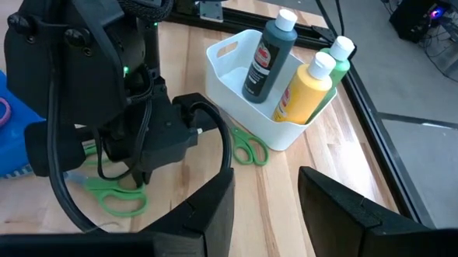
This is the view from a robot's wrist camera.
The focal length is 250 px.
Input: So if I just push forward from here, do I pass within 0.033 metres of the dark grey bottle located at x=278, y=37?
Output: Nope
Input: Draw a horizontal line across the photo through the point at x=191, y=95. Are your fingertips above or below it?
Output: Below
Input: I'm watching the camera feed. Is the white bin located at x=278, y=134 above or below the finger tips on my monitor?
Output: Above
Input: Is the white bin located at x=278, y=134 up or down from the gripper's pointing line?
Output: Down
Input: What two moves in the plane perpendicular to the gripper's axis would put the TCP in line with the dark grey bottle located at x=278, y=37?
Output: 3.3 centimetres right, then 6.5 centimetres up
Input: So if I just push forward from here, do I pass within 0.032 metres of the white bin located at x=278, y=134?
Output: Nope
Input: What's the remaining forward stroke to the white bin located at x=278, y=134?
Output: About 26.2 centimetres
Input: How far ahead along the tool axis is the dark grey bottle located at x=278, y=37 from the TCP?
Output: About 28.9 centimetres
